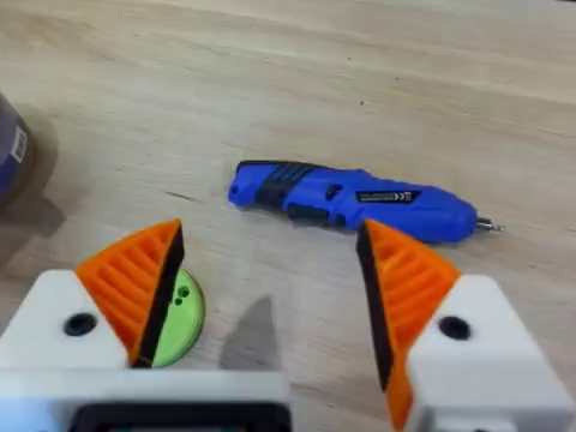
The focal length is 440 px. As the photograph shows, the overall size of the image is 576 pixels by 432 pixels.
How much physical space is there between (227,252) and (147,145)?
0.144m

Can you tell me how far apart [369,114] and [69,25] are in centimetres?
36.9

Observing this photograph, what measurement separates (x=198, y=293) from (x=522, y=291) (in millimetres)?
267

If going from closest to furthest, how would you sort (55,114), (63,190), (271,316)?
(271,316), (63,190), (55,114)

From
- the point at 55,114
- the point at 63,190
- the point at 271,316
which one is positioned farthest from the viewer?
the point at 55,114

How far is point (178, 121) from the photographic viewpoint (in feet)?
1.468

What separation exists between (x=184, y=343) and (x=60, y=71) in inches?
13.53

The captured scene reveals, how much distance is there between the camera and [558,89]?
0.451 m

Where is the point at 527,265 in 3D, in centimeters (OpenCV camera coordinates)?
(20.0, 4.2, 38.5)

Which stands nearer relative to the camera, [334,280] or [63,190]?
[334,280]

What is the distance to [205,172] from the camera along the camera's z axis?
42.5 centimetres

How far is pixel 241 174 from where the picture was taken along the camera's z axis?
38.5 cm

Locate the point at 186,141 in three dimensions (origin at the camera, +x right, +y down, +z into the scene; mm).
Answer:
(-103, -76, 438)

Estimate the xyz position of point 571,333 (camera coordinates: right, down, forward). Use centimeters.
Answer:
(22.3, 9.2, 36.5)

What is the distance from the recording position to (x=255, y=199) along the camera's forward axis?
0.387 metres

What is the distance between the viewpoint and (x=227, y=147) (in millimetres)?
435

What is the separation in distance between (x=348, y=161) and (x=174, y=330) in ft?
0.726

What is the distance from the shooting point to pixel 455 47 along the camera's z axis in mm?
475

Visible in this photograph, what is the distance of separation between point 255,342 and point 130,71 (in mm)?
323

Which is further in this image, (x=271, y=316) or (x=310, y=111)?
(x=310, y=111)

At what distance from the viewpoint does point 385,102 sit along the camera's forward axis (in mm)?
450

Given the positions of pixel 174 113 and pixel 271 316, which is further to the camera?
pixel 174 113

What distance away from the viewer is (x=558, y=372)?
0.354 m
